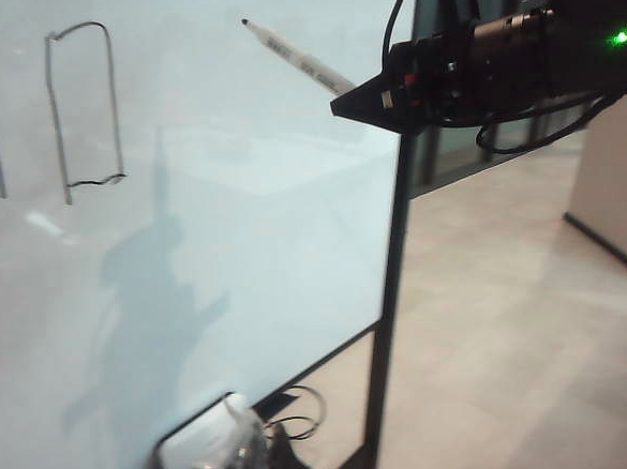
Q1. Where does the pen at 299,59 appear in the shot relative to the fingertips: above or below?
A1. Above

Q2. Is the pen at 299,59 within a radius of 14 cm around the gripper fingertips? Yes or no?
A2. No

